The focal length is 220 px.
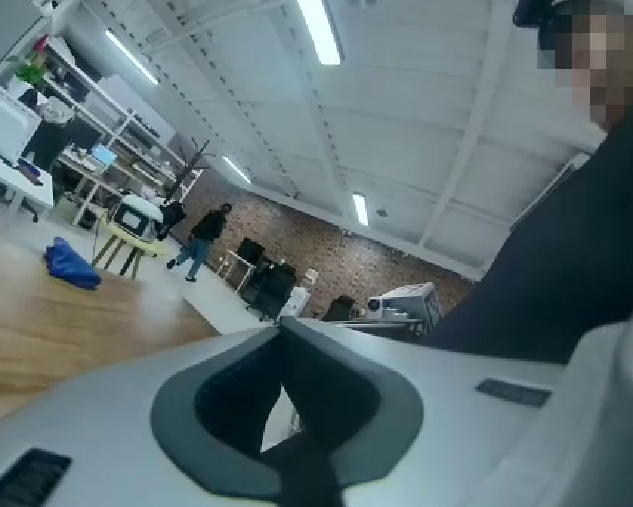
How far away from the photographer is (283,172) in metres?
4.78

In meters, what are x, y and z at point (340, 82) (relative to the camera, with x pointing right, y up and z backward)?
(0.316, 1.759, -1.922)

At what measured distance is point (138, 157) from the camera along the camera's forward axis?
306.2 cm

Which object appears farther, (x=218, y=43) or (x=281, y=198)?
(x=281, y=198)

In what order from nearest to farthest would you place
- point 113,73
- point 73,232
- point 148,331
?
point 148,331, point 73,232, point 113,73

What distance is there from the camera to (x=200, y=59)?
2.03 meters

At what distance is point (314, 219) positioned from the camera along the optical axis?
5.24 m

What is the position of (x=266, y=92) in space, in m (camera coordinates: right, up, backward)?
(-0.612, 2.161, -2.460)

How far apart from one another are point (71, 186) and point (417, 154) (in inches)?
199.77

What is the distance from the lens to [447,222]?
144.84 inches

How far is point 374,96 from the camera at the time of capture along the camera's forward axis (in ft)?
6.42

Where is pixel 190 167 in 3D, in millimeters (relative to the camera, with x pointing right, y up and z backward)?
(-1206, 806, -1809)

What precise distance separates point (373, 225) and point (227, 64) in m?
4.22

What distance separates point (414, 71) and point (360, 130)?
1.11m

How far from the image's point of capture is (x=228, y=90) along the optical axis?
2.65 m

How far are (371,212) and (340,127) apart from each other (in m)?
2.31

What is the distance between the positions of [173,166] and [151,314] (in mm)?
4992

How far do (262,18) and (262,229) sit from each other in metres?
4.33

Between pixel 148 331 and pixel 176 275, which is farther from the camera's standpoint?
pixel 176 275

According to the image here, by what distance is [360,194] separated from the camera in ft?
11.00

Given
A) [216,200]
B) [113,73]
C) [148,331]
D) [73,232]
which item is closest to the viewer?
[148,331]

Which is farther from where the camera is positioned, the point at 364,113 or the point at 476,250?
the point at 476,250

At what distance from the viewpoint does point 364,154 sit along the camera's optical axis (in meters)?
3.01
